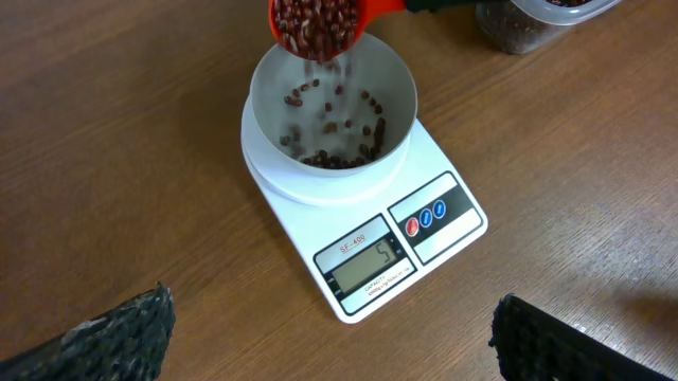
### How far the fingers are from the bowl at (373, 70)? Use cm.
23.0 cm

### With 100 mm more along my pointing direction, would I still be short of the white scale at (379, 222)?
yes

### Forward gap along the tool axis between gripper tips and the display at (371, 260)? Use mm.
154 mm

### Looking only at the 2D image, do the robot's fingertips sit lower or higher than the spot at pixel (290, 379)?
higher

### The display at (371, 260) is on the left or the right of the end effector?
right

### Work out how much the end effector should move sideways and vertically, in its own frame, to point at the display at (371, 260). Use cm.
right by 2.6 cm, down by 10.0 cm

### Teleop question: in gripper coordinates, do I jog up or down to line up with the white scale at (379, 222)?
down

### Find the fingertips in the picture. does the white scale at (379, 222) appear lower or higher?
higher

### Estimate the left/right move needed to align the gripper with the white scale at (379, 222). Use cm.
right by 3.4 cm

